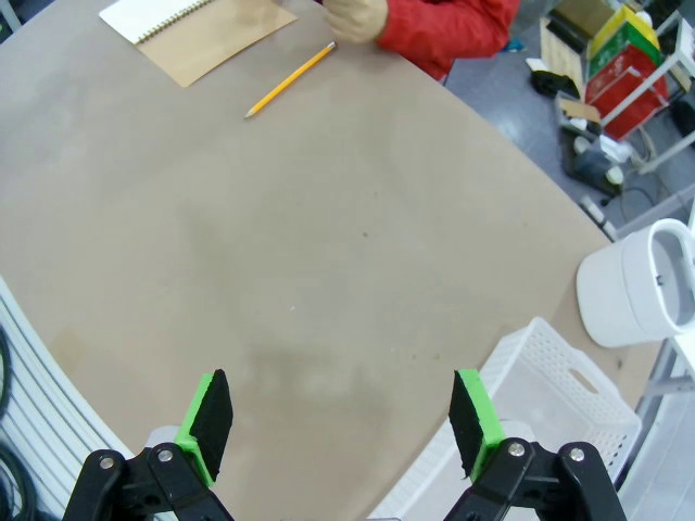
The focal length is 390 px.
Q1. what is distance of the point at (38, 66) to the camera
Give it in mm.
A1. 427mm

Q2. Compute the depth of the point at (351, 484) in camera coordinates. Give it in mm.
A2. 361mm

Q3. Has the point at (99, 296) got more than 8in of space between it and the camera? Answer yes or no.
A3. yes

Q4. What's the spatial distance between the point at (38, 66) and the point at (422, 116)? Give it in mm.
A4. 608mm

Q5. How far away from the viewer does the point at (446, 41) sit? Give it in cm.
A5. 48.2cm

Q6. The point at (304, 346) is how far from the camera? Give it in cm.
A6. 39.1cm

